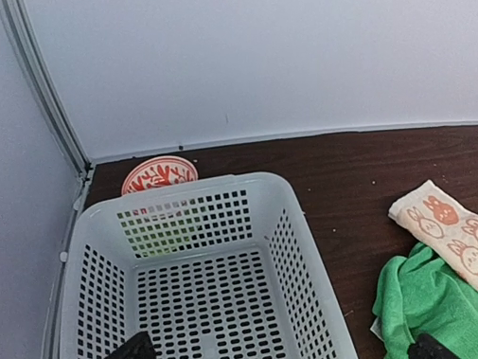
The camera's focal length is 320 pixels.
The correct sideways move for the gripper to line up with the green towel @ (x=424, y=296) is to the right.
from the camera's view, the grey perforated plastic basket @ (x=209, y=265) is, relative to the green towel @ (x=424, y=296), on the left.
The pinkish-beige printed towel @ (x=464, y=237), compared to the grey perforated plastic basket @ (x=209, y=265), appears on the right side in the image.
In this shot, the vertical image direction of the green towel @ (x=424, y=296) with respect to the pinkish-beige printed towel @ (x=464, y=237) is down.
